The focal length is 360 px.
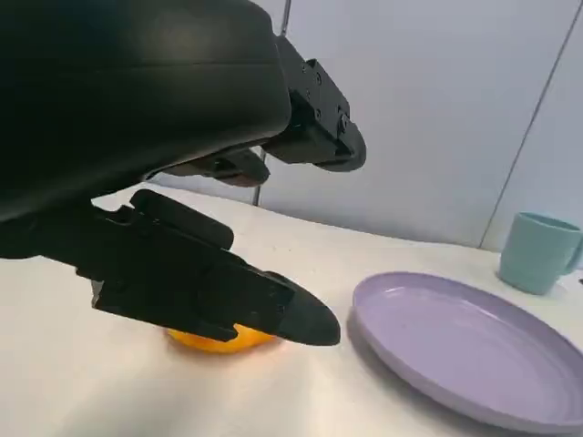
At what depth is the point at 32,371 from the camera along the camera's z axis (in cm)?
21.0

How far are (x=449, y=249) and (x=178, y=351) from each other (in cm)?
46.7

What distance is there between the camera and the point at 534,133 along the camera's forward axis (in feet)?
1.714

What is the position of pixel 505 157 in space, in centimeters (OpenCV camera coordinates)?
(31.7, -9.5, 54.0)

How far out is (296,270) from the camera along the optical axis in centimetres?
40.3

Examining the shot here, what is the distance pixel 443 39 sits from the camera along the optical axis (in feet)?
1.572

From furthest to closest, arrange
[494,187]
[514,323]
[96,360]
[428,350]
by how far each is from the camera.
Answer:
1. [494,187]
2. [514,323]
3. [428,350]
4. [96,360]

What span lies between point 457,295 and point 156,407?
318 millimetres

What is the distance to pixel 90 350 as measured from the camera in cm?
23.5

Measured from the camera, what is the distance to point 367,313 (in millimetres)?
331

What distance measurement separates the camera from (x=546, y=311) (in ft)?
1.404

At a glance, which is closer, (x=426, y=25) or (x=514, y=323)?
(x=514, y=323)

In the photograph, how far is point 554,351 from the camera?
323 mm

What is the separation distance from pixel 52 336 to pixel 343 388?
0.660 feet

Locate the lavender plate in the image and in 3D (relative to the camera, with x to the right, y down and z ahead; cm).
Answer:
[455,350], at (13.8, 11.4, 30.8)

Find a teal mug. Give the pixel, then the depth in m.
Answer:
(539, 250), 0.454 m

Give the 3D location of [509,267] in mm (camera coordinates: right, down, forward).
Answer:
(293, 65, 489)

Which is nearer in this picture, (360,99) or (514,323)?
(514,323)

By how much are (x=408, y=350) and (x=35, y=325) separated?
27.9cm
